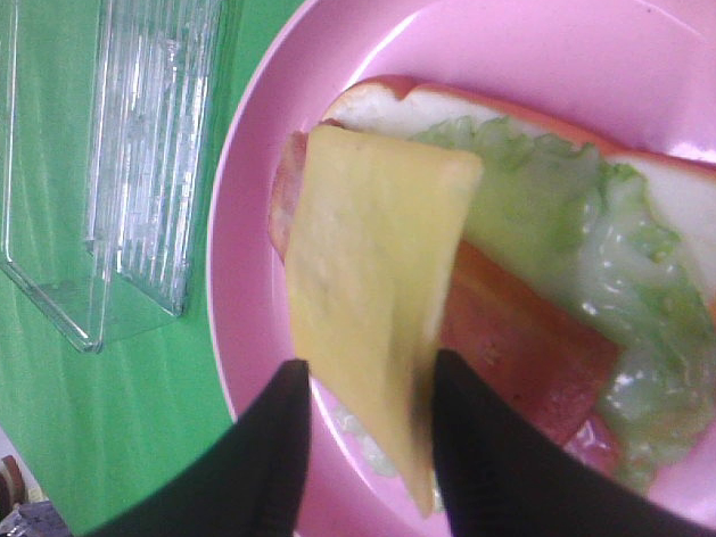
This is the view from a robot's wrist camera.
How far off is pixel (10, 434) from whoever took this picture in centimeters?
=> 50.3
In this picture, how far from the camera is pixel (537, 468) in centimeters?
=> 7.6
In this picture, how far from the camera is pixel (36, 348) in centimeters?
=> 44.1
how far away is pixel (537, 468) from pixel (10, 434)
(in centimeters)
=> 54.8
Camera-to-pixel (478, 328) range in centimeters?
=> 14.9
